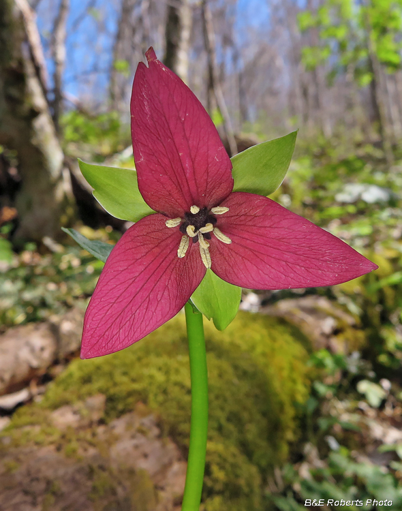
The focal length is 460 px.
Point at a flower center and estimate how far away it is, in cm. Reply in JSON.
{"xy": [199, 230], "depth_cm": 12.4}
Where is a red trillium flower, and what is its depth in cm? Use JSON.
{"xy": [198, 225], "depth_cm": 12.6}
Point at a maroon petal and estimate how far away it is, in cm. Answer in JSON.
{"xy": [174, 143], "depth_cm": 11.8}
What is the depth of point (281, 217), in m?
0.122
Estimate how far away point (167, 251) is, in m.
0.124
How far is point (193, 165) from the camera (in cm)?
12.1
